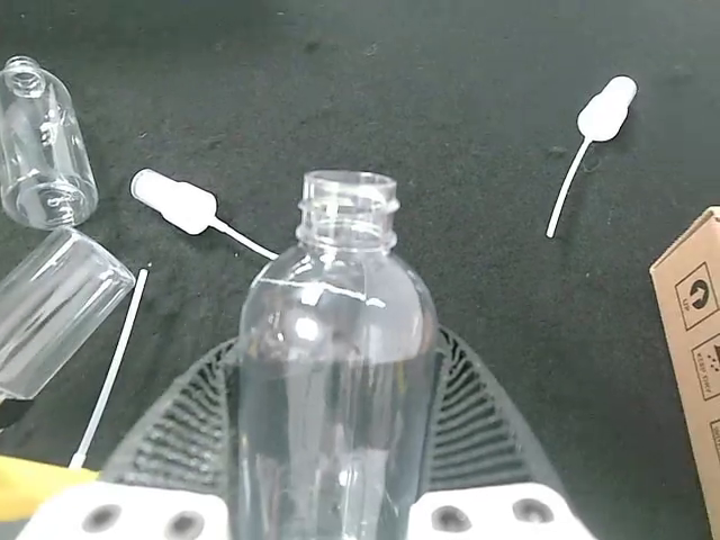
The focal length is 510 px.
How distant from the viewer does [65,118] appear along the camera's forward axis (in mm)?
276

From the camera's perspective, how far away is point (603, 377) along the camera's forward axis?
22.1 cm

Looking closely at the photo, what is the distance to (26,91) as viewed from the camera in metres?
0.27

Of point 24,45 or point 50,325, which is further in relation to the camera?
point 24,45

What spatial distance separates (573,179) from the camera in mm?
266

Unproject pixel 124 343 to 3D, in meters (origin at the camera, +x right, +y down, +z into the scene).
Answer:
(-0.103, 0.035, 0.232)

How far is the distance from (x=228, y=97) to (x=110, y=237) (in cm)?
10.4

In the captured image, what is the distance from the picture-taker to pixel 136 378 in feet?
0.74

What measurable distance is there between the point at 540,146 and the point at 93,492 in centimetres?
26.1

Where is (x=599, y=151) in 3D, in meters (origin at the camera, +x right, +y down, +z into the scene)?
(0.131, -0.061, 0.273)

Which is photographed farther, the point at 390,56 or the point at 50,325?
the point at 390,56

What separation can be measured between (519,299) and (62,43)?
30.9 cm

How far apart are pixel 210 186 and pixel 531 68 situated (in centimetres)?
19.6

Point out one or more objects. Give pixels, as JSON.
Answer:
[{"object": "uncapped upright bottle", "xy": [339, 293]}]

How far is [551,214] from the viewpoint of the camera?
25.7 centimetres

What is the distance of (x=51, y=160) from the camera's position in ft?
0.85

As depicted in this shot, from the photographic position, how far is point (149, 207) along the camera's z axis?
0.26m
